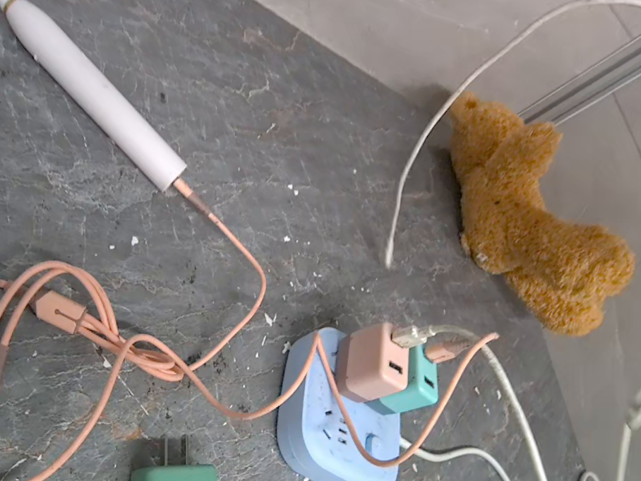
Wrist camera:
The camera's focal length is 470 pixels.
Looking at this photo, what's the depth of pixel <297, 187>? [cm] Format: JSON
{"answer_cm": 44.0}
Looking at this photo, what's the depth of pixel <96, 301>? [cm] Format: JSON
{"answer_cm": 24.1}
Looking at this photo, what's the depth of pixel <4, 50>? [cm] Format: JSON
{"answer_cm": 28.7}
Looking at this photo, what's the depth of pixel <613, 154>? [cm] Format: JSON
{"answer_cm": 75.1}
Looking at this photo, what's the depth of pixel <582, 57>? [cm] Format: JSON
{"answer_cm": 74.5}
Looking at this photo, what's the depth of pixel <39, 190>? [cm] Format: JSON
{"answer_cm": 26.6}
